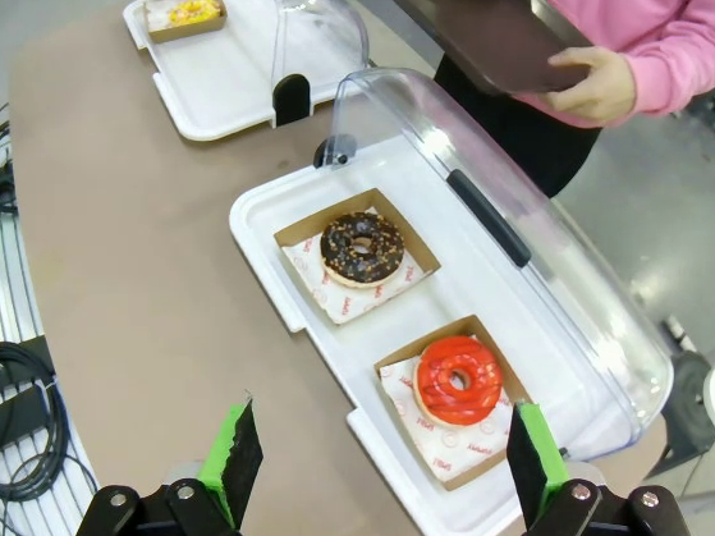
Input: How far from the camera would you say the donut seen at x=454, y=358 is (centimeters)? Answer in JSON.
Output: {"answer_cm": 45.5}
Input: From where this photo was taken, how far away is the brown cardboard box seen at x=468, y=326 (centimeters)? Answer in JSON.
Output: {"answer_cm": 48.6}
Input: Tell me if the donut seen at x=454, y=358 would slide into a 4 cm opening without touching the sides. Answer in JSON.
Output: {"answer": false}
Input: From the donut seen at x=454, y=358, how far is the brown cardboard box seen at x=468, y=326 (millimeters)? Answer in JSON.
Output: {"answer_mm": 47}
